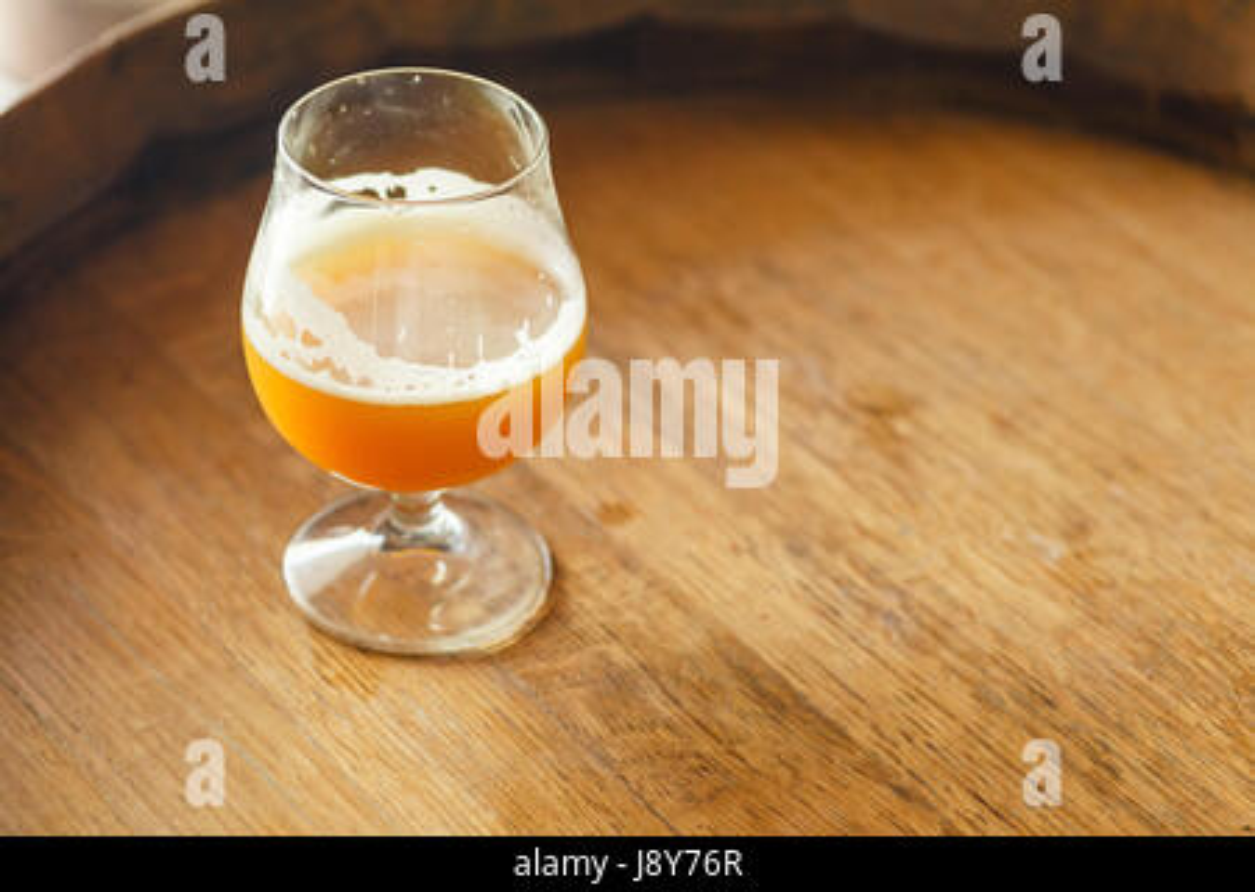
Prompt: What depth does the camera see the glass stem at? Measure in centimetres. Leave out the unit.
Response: 72

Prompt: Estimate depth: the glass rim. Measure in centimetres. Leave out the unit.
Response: 63

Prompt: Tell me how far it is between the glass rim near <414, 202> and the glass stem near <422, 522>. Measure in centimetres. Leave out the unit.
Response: 12

